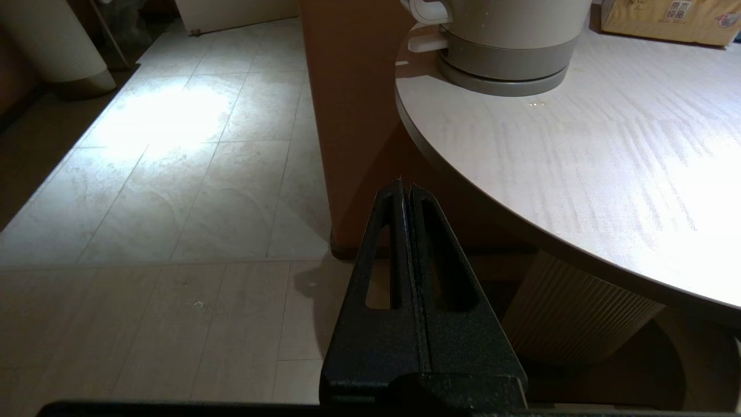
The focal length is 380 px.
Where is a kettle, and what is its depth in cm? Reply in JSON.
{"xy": [505, 41], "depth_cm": 33.9}
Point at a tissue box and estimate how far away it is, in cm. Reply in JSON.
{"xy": [683, 21], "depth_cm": 42.3}
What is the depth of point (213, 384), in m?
0.872
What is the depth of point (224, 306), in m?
0.996
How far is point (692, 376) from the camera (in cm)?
86.9
